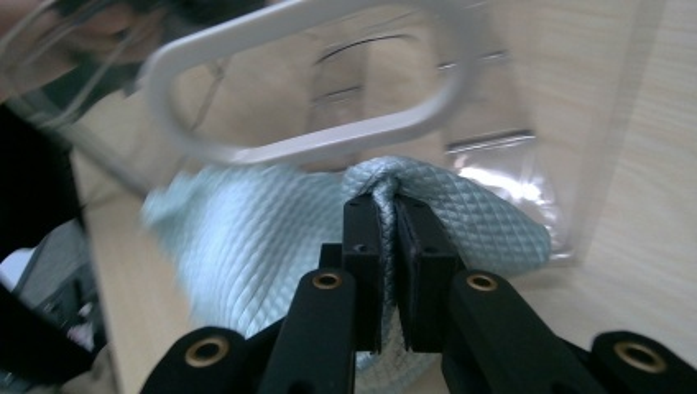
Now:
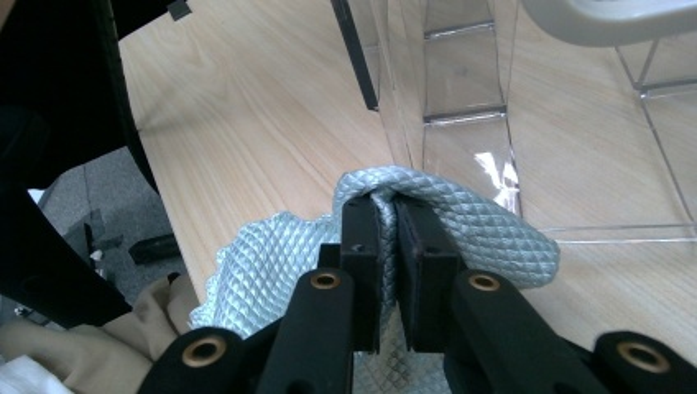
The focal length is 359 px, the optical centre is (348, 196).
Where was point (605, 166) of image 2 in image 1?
hidden
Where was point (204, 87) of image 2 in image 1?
[142, 161]
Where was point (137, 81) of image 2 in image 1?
[89, 157]
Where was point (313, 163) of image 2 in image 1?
hidden
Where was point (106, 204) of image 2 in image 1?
hidden
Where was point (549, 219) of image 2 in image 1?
hidden
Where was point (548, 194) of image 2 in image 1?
hidden
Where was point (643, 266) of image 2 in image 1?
hidden
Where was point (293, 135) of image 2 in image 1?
hidden
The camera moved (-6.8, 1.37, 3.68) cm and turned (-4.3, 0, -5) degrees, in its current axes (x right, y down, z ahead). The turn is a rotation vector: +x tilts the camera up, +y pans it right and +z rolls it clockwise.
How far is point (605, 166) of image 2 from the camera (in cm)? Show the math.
In image 1: hidden, so can't triangulate
Estimated depth ≈ 15.3 cm
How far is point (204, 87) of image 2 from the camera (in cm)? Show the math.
In image 1: (142, 161)
Lens distortion: small
Without the rotation = (142, 161) rotated by (4.3, 0, 5) degrees = (145, 115)
Disparity in x = 145 - 204 = -59 px
Pixels from centre = 145 - 348 = -203 px
Depth = (focal length * move right - pixels from centre * move ahead) / disparity = (359 * (-6.8) - (-203) * 3.68) / (-59) = (-2441.2 - (-747.04)) / (-59) = -1694.16 / (-59) = 28.7 cm
